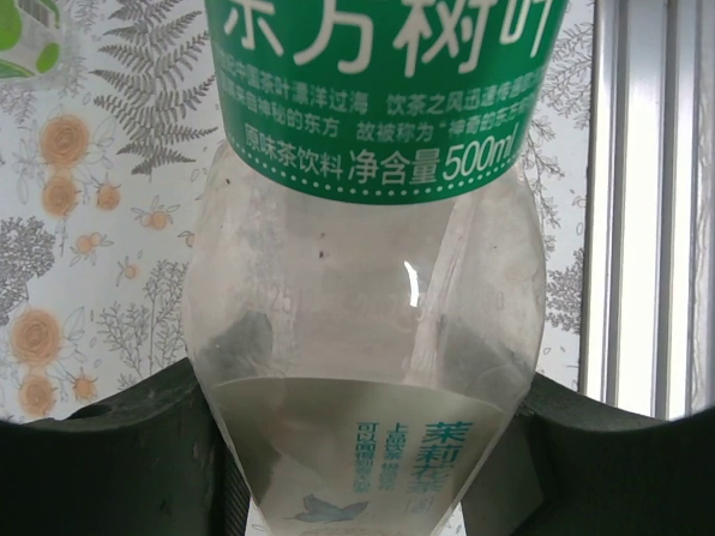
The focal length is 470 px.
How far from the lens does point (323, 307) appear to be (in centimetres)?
6.4

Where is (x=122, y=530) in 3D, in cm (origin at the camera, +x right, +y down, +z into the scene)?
(-3.2, 3.6, 6.3)

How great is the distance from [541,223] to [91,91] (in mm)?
335

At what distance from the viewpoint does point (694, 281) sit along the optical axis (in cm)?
29.3

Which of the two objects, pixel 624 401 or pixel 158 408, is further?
pixel 624 401

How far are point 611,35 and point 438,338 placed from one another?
1.071ft

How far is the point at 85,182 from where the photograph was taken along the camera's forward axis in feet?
1.115

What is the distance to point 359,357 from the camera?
0.065 metres

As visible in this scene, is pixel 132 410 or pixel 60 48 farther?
pixel 60 48

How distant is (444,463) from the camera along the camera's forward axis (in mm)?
83

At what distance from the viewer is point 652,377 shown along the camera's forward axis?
0.961 ft

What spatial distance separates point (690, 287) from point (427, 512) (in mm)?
274

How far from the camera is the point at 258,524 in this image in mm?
314

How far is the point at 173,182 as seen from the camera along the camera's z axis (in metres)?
0.332

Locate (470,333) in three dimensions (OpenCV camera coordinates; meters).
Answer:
(0.017, 0.010, 0.070)

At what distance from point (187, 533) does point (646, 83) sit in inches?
13.76

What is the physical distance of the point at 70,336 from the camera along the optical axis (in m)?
0.335

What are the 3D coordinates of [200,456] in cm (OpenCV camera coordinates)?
(-2.9, 3.4, 8.5)

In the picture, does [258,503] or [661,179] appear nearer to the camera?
[258,503]

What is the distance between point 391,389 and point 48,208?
0.368 m

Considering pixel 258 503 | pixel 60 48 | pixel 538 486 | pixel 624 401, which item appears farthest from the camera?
pixel 60 48

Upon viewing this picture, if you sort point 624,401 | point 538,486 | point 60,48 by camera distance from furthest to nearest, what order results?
point 60,48 → point 624,401 → point 538,486

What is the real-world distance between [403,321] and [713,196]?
31.9 cm
